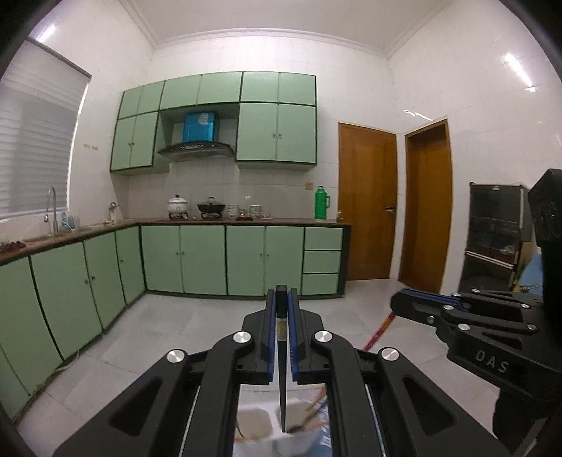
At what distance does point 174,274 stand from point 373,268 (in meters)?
2.468

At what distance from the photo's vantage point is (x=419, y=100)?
1.877 metres

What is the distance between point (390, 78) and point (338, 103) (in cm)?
116.1

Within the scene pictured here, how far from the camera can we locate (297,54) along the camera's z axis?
2127mm

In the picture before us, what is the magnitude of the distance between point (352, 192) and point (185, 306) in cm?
226.7

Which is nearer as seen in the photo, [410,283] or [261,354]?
[261,354]

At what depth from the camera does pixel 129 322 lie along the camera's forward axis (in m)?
1.376

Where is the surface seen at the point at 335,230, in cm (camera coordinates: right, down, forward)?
(51.6, -7.9, 201.7)

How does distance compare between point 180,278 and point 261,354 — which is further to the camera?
point 180,278

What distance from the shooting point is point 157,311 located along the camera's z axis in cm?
165.5

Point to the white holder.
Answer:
[299, 436]

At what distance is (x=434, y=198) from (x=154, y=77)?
13.048ft

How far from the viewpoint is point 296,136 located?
6.350ft

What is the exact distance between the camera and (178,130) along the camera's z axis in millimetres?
2211

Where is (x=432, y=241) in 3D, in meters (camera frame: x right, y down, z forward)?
(1.795, 0.027, 2.107)

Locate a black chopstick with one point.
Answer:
[282, 369]

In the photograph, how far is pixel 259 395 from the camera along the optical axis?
90.4cm

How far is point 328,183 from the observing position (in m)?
2.492

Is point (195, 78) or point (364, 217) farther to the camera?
point (364, 217)
